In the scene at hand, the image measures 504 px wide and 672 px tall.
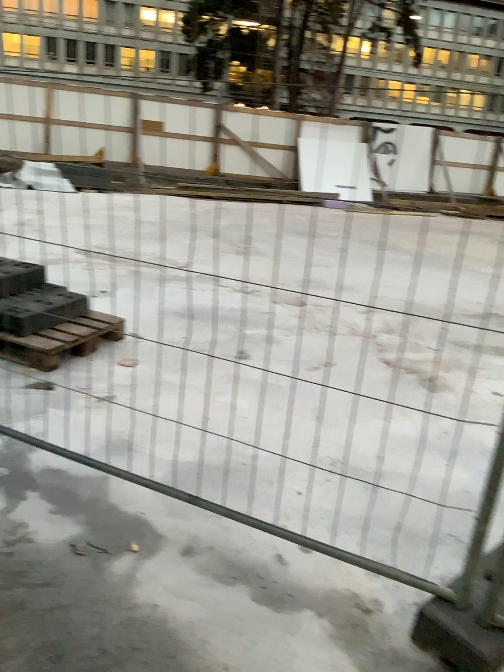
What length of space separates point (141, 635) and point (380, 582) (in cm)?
86

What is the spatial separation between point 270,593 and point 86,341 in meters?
2.38

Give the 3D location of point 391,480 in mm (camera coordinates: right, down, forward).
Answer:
(666, 721, 2646)

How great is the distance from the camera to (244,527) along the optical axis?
2.19 m

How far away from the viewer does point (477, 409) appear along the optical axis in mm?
3346

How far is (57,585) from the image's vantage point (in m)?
1.86

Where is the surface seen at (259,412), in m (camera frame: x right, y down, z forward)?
(0.05, 0.47, 3.14)

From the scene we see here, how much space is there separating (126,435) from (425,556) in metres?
1.49

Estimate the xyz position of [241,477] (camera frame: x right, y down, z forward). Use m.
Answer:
(-0.04, 0.68, 2.55)

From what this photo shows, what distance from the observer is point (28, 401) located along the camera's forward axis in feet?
10.1

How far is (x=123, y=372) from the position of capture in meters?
3.53

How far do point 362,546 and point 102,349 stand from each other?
2.35 metres

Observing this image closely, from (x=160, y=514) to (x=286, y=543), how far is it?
20.2 inches

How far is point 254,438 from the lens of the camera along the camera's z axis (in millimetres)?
2867

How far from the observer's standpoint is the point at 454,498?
2.52m

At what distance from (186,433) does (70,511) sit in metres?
0.79

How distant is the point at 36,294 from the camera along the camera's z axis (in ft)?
13.2

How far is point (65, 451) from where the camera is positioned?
2514 mm
